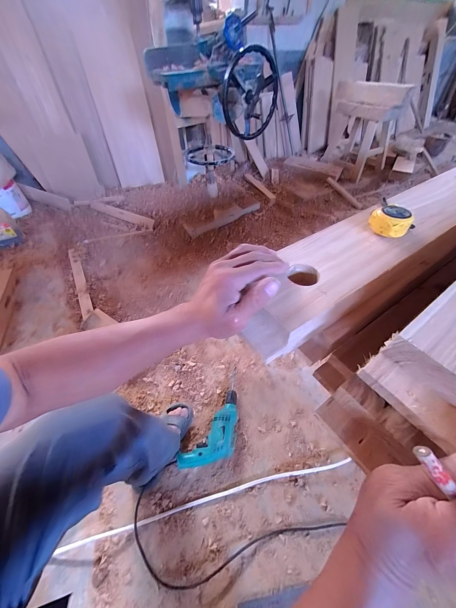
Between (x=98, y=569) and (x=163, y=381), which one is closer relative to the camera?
(x=98, y=569)

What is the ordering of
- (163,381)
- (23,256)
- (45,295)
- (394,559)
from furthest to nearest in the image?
(23,256), (45,295), (163,381), (394,559)

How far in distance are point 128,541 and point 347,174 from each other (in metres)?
2.551

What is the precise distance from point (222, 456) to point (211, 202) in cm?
148.5

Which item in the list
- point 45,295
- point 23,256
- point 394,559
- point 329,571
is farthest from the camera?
point 23,256

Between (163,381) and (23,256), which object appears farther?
(23,256)

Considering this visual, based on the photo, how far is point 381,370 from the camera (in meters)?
0.223

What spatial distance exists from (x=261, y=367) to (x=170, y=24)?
5.311 ft

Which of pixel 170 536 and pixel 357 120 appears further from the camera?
pixel 357 120

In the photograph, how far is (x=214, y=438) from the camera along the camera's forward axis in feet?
2.468

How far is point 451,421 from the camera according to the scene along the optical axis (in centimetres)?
19.3

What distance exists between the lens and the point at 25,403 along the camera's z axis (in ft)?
0.859

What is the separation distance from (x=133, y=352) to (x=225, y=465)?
2.190 feet

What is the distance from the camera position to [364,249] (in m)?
0.341

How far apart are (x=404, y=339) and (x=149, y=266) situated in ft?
4.585

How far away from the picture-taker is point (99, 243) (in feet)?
4.999

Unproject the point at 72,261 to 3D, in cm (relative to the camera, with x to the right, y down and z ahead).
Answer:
(-96.8, -26.5, 141.2)

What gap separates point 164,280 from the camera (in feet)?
4.496

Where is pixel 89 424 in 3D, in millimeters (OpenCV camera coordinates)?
(-222, 194, 363)

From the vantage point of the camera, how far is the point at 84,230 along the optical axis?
1665 millimetres

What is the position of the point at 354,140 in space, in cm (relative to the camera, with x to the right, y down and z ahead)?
(116.0, -149.0, 206.7)

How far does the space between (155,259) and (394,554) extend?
1497 mm

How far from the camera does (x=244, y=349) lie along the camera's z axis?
3.337ft
